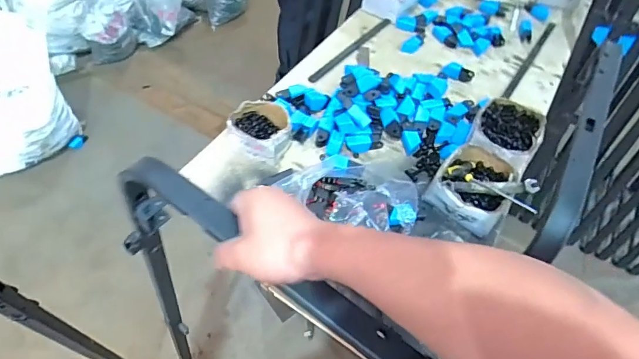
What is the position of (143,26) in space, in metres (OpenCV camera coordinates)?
(-1.050, -0.914, 2.483)

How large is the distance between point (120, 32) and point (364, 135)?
197.3 centimetres

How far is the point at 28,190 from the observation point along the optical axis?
72.22 inches

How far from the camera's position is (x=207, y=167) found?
86.8 cm

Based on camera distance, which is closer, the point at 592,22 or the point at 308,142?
the point at 308,142

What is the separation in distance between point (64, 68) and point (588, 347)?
269.0 centimetres

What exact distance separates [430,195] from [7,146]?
69.92 inches

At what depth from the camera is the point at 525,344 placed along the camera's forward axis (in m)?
0.28

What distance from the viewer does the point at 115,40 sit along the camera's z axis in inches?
90.60

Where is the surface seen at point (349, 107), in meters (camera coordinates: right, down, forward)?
(0.068, -0.166, 0.956)

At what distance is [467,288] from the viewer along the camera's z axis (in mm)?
298

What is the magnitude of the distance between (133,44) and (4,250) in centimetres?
148.5

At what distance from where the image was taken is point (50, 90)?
67.74 inches

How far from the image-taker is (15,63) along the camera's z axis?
1665 millimetres

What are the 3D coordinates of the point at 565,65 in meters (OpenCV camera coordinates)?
(0.830, -0.385, 1.406)

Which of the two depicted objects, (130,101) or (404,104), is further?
(130,101)

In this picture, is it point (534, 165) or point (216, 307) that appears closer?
point (534, 165)

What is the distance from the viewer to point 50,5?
2.18m

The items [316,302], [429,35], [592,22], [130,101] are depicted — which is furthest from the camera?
[130,101]

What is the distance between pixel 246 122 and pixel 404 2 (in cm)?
75.0

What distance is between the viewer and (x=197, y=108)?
209.5 cm

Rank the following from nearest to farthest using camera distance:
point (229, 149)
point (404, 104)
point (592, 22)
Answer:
point (229, 149), point (404, 104), point (592, 22)

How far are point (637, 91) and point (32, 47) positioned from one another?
2412 millimetres
